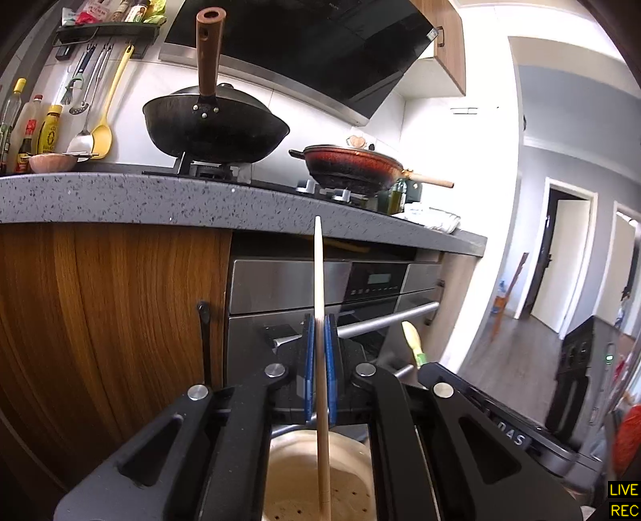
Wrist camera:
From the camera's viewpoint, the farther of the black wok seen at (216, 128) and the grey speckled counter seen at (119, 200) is the black wok.
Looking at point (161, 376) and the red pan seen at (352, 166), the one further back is the red pan seen at (352, 166).
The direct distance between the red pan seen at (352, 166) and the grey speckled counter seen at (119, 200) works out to 58 cm.
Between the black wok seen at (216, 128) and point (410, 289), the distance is 55 cm.
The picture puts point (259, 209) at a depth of 25 cm.
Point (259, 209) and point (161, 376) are 25 cm apart.
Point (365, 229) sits 36 cm from the camera.
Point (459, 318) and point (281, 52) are 130 cm apart.
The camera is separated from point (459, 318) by 99 cm.
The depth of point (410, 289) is 57 cm.
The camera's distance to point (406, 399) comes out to 7 cm.
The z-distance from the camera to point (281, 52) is 60 cm.
